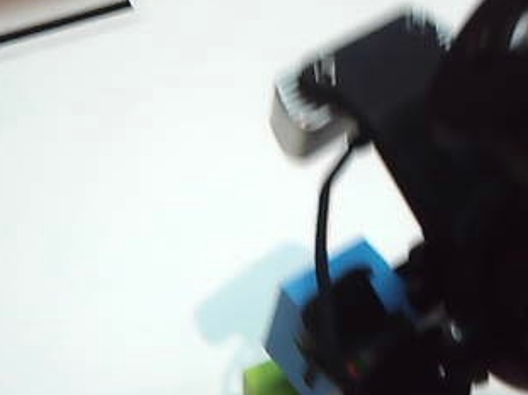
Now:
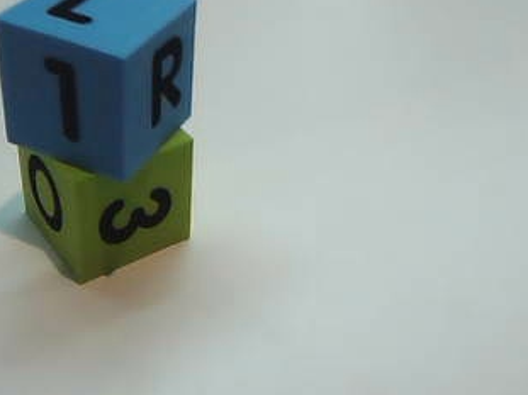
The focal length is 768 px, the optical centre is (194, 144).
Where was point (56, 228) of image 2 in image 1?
out of view
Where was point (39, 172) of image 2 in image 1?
out of view
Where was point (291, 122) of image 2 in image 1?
hidden
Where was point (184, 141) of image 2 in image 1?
out of view
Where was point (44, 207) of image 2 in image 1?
out of view
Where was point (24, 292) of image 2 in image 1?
out of view
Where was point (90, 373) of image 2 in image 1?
out of view
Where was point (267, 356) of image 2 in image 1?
out of view
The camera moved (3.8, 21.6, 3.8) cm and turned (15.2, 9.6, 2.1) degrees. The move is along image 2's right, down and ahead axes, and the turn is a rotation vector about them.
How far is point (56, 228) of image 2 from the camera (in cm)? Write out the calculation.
Same point in image 1: out of view, so can't triangulate
Estimated depth ≈ 29.3 cm
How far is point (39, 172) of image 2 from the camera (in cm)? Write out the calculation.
Same point in image 1: out of view, so can't triangulate
Estimated depth ≈ 29.1 cm
